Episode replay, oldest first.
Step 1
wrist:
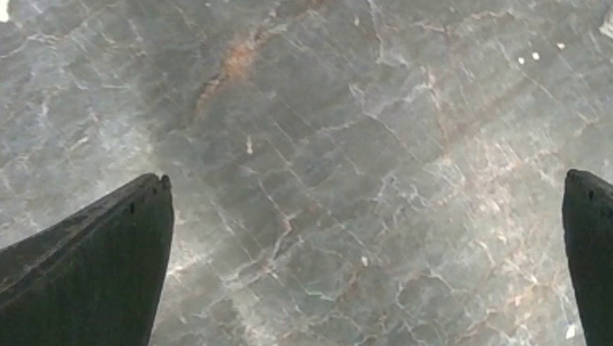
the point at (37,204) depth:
294 mm
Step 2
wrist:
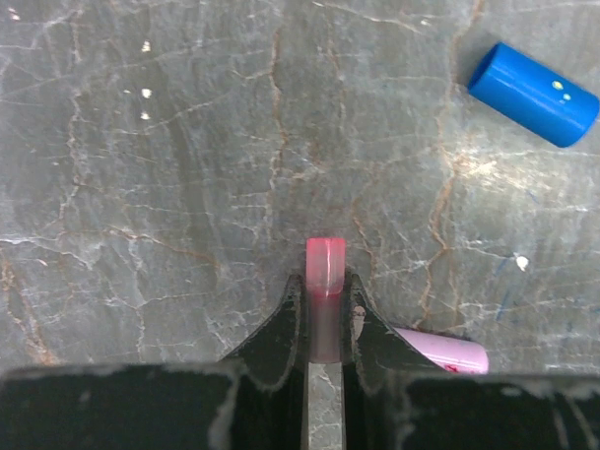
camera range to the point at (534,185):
123 mm
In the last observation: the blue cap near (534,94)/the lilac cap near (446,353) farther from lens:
the lilac cap
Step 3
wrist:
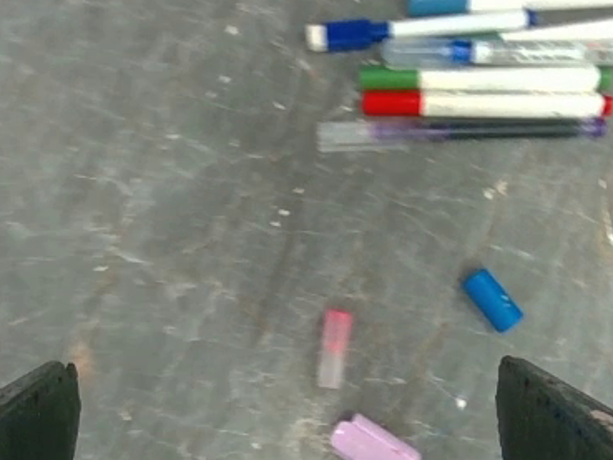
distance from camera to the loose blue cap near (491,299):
348 mm
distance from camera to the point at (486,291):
349 mm
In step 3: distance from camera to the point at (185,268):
377 mm
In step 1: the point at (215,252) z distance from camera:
304 mm
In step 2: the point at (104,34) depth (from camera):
133 mm
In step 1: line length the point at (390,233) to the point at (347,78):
71 mm
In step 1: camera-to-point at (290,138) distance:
301 mm
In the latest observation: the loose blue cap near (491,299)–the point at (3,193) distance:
263 mm
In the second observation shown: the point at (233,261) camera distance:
156 mm
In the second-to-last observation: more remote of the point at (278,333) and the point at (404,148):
the point at (404,148)
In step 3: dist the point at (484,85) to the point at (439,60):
26 mm
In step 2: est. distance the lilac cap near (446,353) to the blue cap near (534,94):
86 mm
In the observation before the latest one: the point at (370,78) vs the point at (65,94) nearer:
the point at (370,78)
